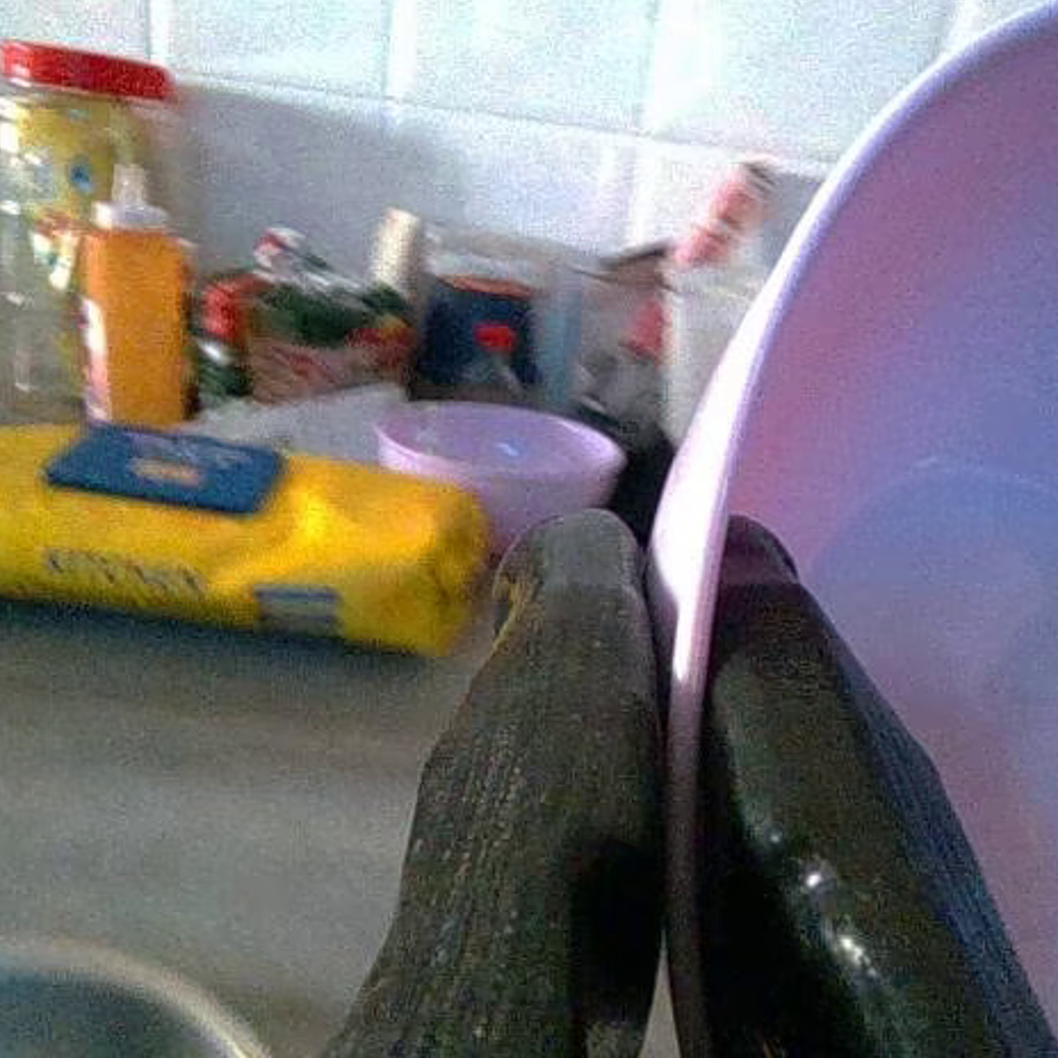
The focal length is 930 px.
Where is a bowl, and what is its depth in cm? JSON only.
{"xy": [523, 441], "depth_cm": 53.9}
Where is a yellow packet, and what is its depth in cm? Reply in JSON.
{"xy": [359, 555], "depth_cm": 35.8}
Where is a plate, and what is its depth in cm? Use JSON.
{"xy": [1043, 635], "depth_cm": 14.0}
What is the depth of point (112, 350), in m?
0.497
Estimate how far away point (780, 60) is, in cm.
60.7
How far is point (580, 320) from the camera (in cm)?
62.0
